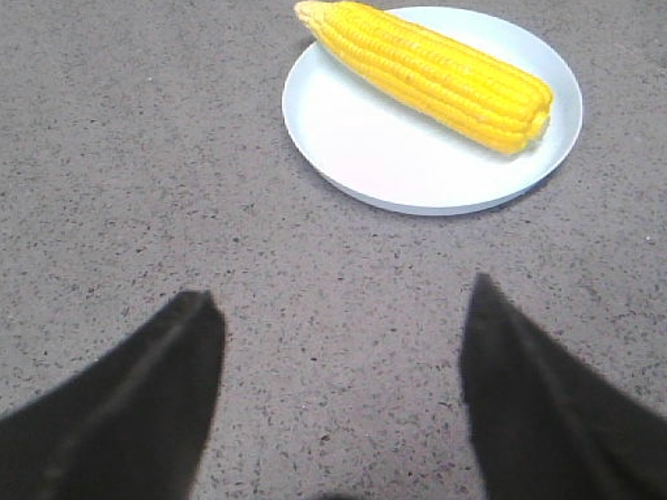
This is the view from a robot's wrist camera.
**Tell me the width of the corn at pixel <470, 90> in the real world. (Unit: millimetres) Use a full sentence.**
The corn at pixel <470, 90> has a width of 45 mm.

